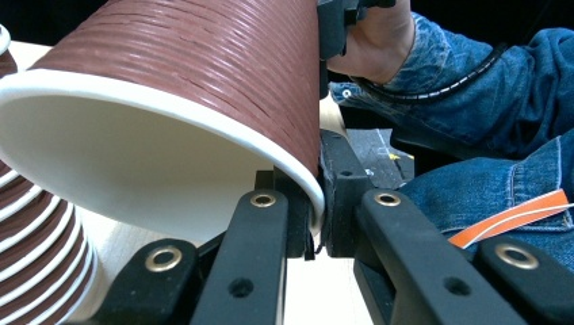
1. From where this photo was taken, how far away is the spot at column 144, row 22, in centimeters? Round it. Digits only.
7
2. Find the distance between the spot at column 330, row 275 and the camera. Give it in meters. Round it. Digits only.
0.22
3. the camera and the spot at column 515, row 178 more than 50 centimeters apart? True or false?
false
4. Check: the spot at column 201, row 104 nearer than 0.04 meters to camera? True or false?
false
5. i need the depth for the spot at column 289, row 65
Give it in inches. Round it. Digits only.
4
